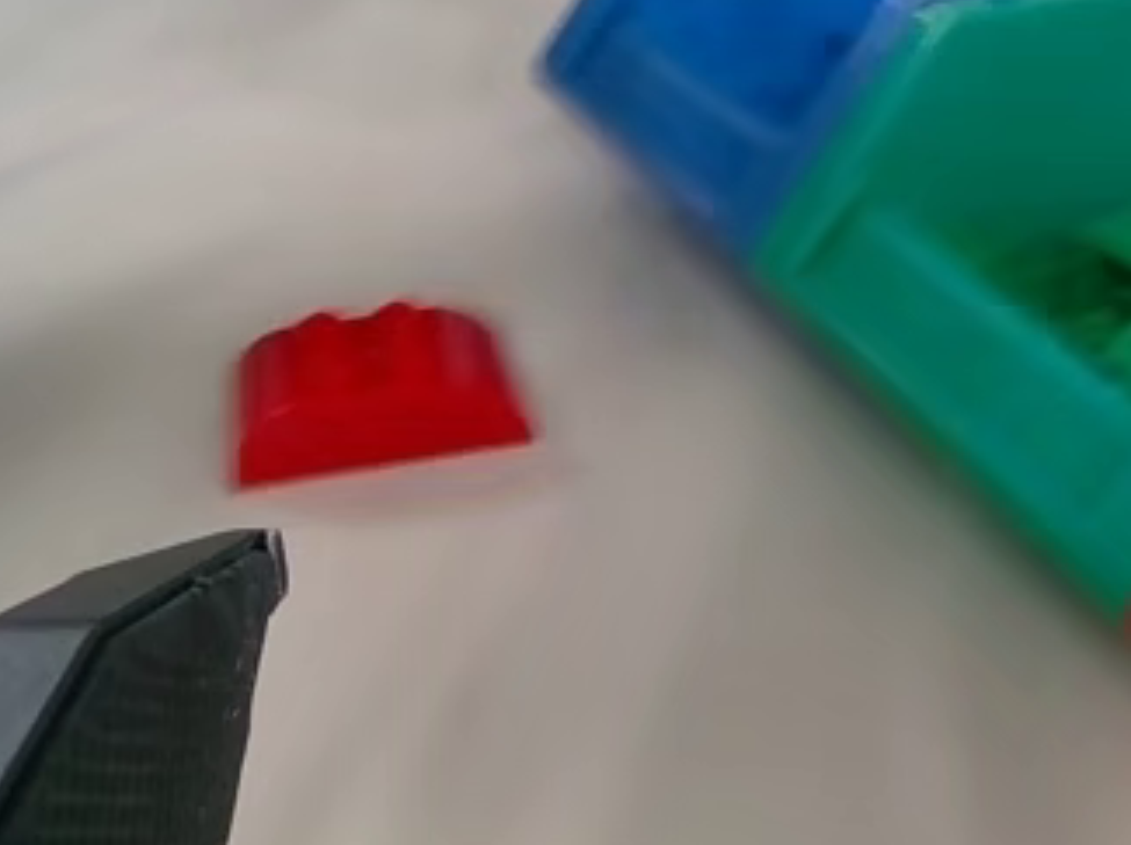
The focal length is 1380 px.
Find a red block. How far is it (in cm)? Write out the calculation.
Pixel: (408, 384)
Edges: (237, 408), (502, 367)
Apparent size = sqrt((502 - 237)**2 + (408 - 367)**2) = 268 px
True size ~ 5.4 cm
Distance = focal length * true size / apparent size = 1380 * 5.4 / 268 = 27.8 cm
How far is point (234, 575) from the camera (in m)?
0.093
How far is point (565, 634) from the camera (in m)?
0.246
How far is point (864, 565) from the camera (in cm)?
25.7
